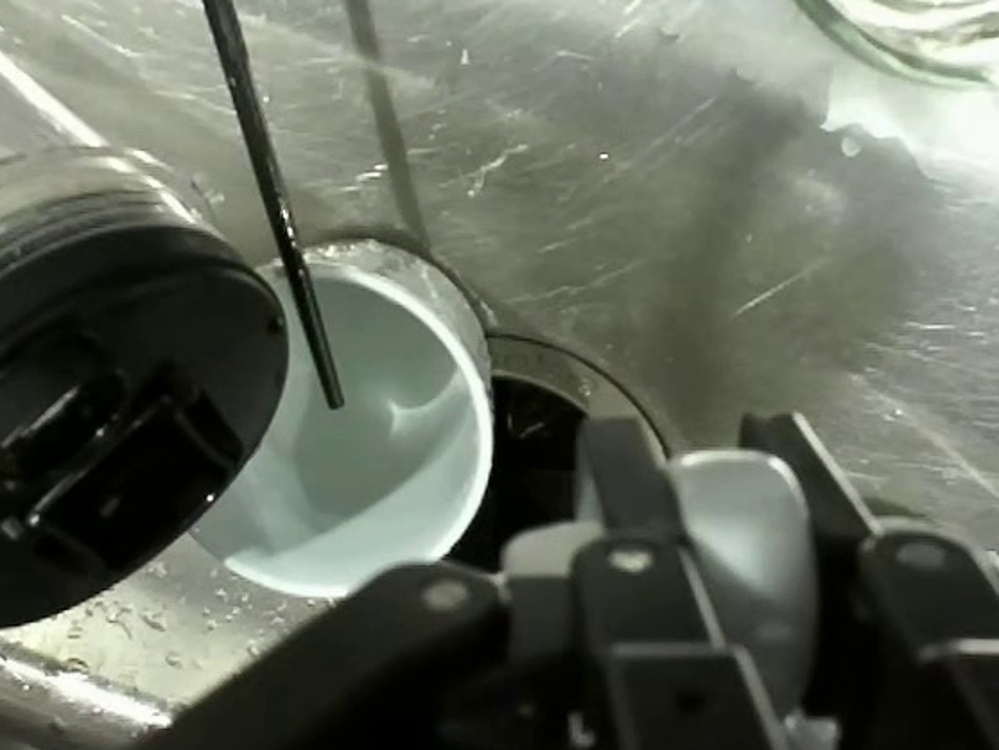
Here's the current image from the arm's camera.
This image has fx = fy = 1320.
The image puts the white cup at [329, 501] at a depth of 369 millimeters.
